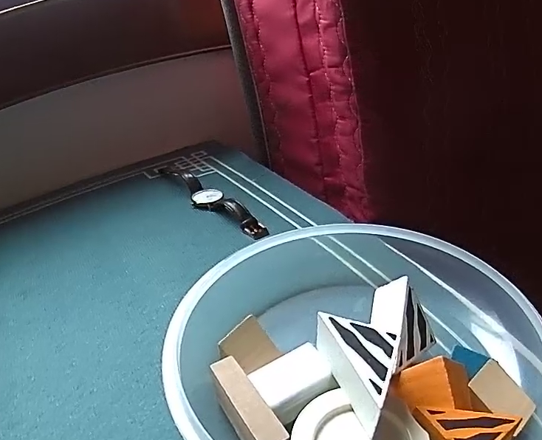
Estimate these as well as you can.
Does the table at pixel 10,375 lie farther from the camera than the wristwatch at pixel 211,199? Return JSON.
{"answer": false}
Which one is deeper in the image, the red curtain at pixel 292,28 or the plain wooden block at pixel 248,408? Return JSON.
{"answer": "red curtain"}
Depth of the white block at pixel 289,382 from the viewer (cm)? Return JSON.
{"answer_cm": 22.0}
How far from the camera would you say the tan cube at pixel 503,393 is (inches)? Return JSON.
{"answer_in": 8.4}
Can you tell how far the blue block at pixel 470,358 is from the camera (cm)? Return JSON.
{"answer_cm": 23.9}
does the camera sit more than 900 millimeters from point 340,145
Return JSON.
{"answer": false}
